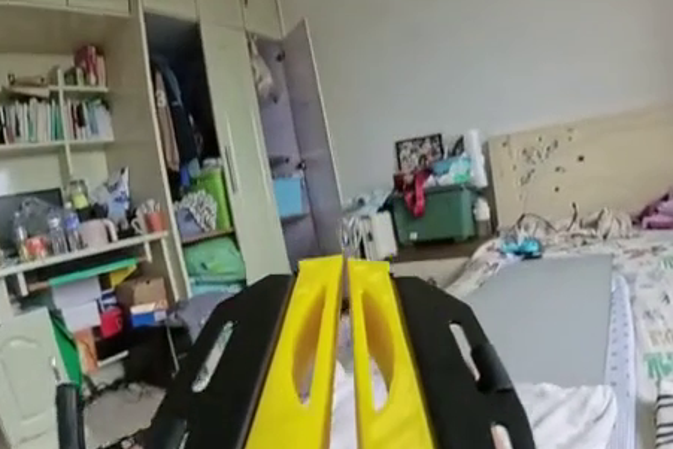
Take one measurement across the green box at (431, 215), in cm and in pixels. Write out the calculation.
Physical size ≈ 70.6 cm
Opposite edges: (392, 218), (474, 212)
Size in the image = sqrt((474 - 392)^2 + (218 - 212)^2) = 82 px
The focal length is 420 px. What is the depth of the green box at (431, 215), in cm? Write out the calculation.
Distance from the camera = focal length * physical size / size in the image = 420 * 70.6 / 82 = 361.6 cm
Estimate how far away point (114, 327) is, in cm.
306.1
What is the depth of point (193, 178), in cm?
345.5
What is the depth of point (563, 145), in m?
2.873
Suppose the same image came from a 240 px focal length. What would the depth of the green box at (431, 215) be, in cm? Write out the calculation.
Distance from the camera = focal length * physical size / size in the image = 240 * 70.6 / 82 = 206.6 cm
